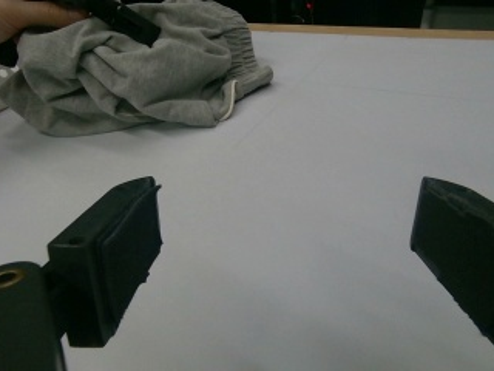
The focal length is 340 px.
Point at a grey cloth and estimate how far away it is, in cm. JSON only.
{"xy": [96, 84], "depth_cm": 28.9}
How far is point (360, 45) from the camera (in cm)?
42.0
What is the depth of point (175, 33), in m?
0.319
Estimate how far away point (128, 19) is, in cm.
30.8
